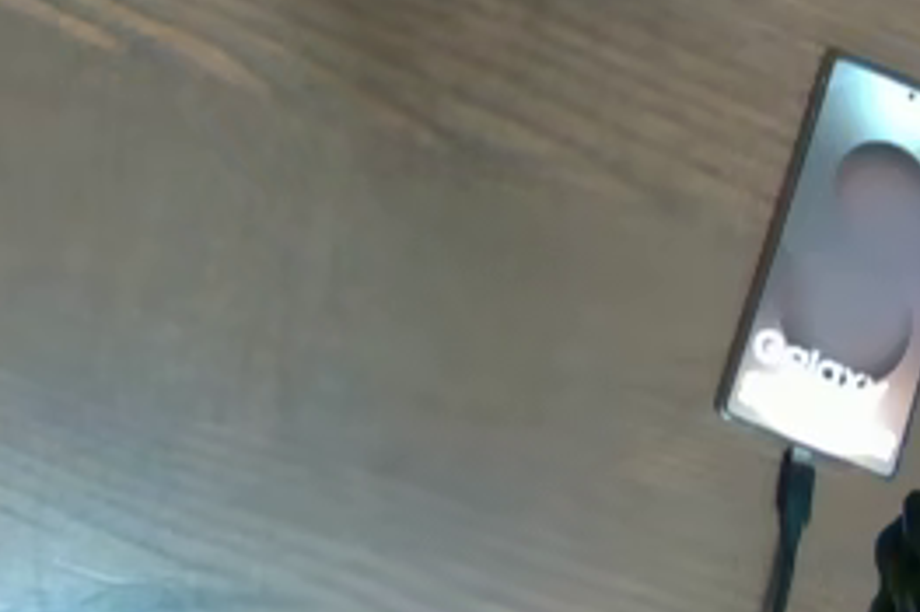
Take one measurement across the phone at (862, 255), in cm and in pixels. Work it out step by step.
True size ≈ 15.9 cm
Endpoints: (803, 442), (916, 85)
Size in pixels = √((916 - 803)² + (442 - 85)²) = 374 px
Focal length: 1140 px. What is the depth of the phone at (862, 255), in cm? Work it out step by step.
Distance from the camera = focal length · true size / size in pixels = 1140 · 15.9 / 374 = 48.5 cm
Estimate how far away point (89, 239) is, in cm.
43.7
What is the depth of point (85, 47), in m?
0.451
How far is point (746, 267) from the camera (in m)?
0.470
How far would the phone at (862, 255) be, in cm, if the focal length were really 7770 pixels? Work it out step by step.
Distance from the camera = focal length · true size / size in pixels = 7770 · 15.9 / 374 = 330.3 cm
